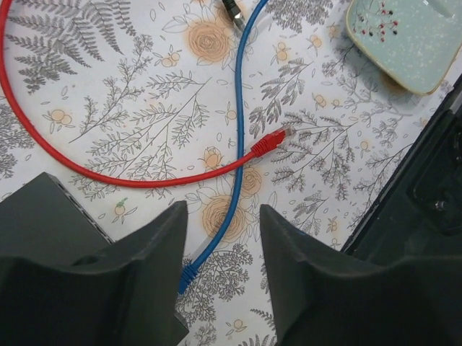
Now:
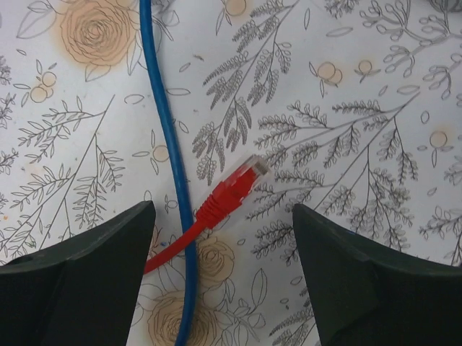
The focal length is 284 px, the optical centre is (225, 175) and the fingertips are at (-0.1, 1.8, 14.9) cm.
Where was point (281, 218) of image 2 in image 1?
[289, 165]
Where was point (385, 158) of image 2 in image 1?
[340, 147]
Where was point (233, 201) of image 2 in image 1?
[274, 144]
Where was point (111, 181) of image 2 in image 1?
[199, 122]
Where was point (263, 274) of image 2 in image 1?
[275, 195]
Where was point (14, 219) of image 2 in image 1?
[130, 128]
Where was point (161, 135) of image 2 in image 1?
[233, 105]
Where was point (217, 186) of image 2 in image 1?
[265, 136]
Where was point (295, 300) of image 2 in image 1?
[290, 213]
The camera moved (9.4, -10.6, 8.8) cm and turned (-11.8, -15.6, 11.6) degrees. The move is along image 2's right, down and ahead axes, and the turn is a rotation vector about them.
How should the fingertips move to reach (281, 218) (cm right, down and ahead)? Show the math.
Same point in image 1: (289, 165)
Lens distortion: small
Corrected for the turn = (289, 165) rotated by (11.8, 15.6, -11.6) degrees = (371, 77)
Disparity in y = 77 − 218 = -141 px
Pixels from centre = 77 − 175 = -98 px
Depth = (focal length × move down − pixels from centre × move ahead) ÷ disparity = (284 × (-10.6) − (-98) × 8.8) ÷ (-141) = (-3010.4 − (-862.4)) ÷ (-141) = -2148 ÷ (-141) = 15.2 cm
Right of the camera = (x − centre x) × depth ÷ focal length = (281 − 225) × 15.2 ÷ 284 = 3.0 cm
Down from the camera = (y − centre y) × depth ÷ focal length = (218 − 175) × 15.2 ÷ 284 = 2.3 cm
Offset = (right, down, depth) − fingertips = (3.0, 2.3, 15.2) − (-0.1, 1.8, 14.9) = (3.1, 0.5, 0.3) cm
Would closing now pinch that exact spot? maybe
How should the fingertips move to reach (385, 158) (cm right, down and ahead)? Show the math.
Same point in image 1: (340, 147)
Lens distortion: small
Corrected for the turn = (340, 147) rotated by (11.8, 15.6, -11.6) degrees = (437, 38)
Disparity in y = 38 − 158 = -120 px
Pixels from centre = 38 − 175 = -137 px
Depth = (focal length × move down − pixels from centre × move ahead) ÷ disparity = (284 × (-10.6) − (-137) × 8.8) ÷ (-120) = (-3010.4 − (-1205.6)) ÷ (-120) = -1804.8 ÷ (-120) = 15.0 cm
Right of the camera = (x − centre x) × depth ÷ focal length = (385 − 225) × 15.0 ÷ 284 = 8.5 cm
Down from the camera = (y − centre y) × depth ÷ focal length = (158 − 175) × 15.0 ÷ 284 = -0.9 cm
Offset = (right, down, depth) − fingertips = (8.5, -0.9, 15.0) − (-0.1, 1.8, 14.9) = (8.6, -2.7, 0.1) cm
Would closing now pinch that exact spot? no
